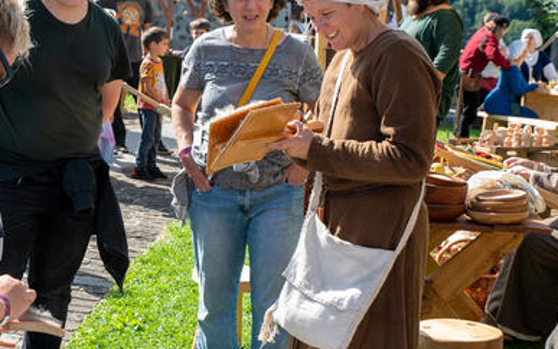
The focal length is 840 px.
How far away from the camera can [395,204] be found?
275 centimetres

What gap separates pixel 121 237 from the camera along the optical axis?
3413 mm

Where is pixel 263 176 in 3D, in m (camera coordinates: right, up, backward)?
(-0.06, -0.01, -3.32)

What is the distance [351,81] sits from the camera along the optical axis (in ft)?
9.10

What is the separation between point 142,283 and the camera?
206 inches

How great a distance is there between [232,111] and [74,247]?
0.86m

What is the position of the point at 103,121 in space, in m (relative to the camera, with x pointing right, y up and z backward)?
(-0.71, 0.21, -3.36)

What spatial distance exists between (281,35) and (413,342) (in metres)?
1.35

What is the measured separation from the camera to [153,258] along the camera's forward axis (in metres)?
5.74

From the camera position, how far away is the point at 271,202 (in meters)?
3.36

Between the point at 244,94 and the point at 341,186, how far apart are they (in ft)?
2.49

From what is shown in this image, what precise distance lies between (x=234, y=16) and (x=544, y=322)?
98.7 inches

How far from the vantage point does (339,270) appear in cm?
274

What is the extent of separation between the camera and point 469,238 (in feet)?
16.1

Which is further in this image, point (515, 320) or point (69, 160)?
point (515, 320)

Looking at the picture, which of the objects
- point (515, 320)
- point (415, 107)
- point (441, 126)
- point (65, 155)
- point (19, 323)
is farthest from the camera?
point (441, 126)

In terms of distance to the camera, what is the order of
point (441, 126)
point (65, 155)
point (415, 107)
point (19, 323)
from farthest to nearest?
point (441, 126)
point (65, 155)
point (415, 107)
point (19, 323)

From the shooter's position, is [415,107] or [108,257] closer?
[415,107]

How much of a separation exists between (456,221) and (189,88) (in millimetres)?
1283

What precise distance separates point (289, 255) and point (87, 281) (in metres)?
2.33

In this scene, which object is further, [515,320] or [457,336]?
[515,320]

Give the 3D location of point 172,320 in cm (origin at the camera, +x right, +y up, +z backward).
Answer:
(-59, -81, -464)

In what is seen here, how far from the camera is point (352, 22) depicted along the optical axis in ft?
8.95
